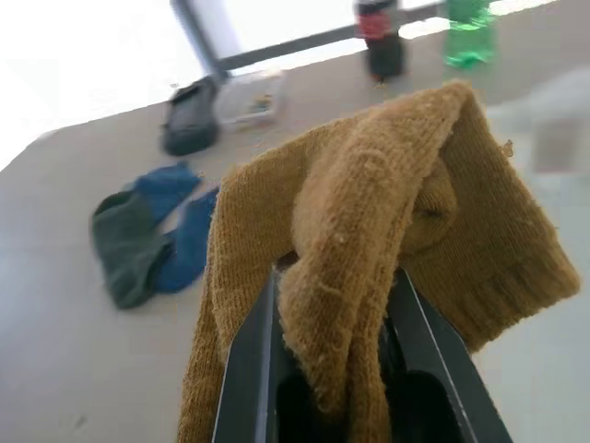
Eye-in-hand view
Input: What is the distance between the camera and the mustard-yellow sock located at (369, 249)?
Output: 6.0 cm or so.
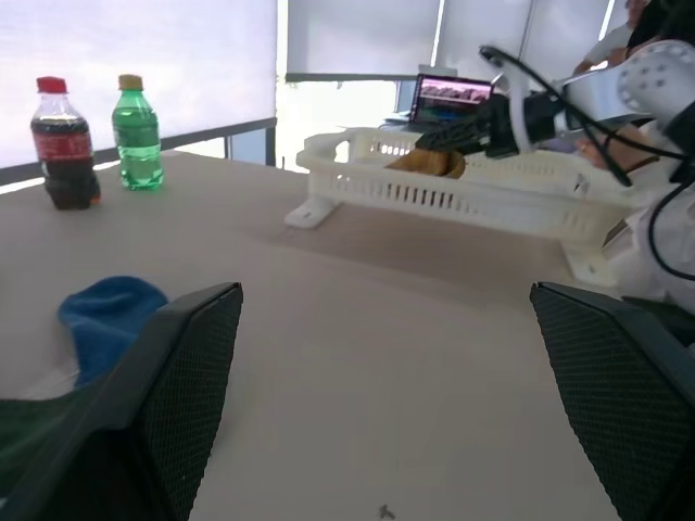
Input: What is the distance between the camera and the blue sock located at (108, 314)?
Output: 33.6 cm or so.
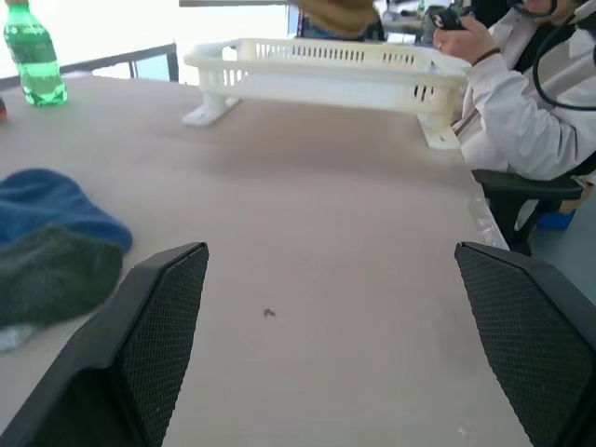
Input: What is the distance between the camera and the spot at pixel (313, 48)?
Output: 64.4 cm or so.
